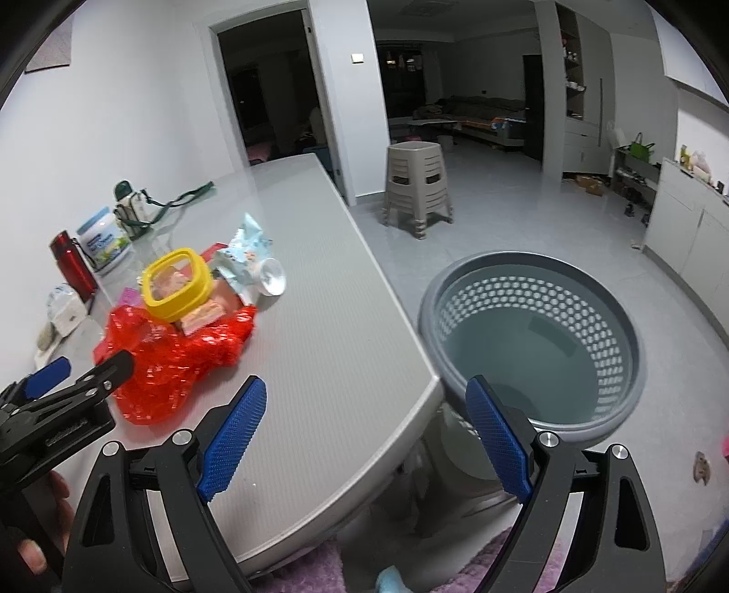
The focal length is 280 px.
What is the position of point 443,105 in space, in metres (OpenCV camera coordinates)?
(1.841, -4.888, 5.129)

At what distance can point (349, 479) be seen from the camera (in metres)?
0.150

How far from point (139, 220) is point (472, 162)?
361.5 centimetres

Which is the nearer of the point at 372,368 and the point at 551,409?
the point at 372,368

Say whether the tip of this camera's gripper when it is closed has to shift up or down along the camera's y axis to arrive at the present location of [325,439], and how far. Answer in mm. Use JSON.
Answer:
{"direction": "down", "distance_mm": 48}

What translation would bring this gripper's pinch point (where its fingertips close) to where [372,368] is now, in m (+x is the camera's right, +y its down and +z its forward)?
(0.004, 0.007, 0.080)

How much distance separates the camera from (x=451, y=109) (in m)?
4.837

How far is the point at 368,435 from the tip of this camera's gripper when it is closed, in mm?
61

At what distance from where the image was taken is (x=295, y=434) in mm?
176

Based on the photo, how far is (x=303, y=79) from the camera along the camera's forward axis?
3.667m

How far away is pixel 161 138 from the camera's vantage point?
3.620ft

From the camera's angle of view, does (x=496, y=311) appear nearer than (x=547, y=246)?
Yes

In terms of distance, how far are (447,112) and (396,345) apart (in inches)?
266.41

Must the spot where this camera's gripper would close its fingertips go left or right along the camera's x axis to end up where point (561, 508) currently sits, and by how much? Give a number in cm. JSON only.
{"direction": "right", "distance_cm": 4.5}

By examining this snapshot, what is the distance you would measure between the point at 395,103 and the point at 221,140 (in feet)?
18.170

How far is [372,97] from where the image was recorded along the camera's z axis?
5.630ft

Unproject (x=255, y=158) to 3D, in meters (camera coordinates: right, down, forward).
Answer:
(-1.584, -2.210, 3.377)

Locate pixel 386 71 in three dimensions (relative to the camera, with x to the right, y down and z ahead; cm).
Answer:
(48.6, -561.7, 474.9)

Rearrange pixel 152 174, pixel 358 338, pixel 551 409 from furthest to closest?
pixel 152 174 → pixel 551 409 → pixel 358 338

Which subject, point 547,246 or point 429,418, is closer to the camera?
point 429,418

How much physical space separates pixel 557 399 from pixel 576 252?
168.9cm

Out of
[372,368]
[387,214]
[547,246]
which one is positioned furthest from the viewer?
[387,214]

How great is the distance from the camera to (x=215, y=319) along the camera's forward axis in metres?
0.218

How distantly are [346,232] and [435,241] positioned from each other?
1451 millimetres

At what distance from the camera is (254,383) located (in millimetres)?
104

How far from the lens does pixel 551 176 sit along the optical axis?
101.23 inches

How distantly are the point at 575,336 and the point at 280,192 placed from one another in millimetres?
650
